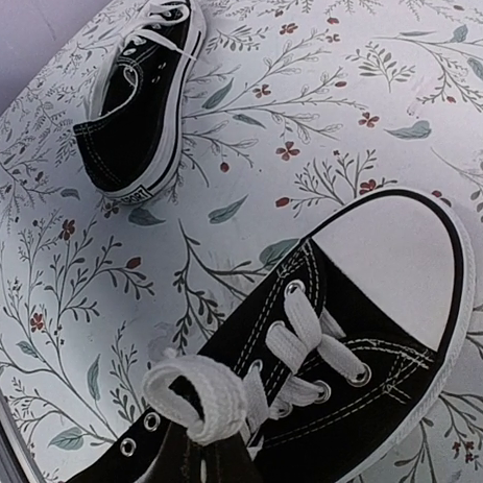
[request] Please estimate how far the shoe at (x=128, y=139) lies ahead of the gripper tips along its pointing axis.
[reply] 0.156 metres
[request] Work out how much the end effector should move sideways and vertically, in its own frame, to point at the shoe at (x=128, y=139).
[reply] 0.044 metres left, 0.048 metres up
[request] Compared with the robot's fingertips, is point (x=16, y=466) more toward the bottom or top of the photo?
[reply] bottom
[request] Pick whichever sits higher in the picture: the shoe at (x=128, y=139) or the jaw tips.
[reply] the shoe at (x=128, y=139)
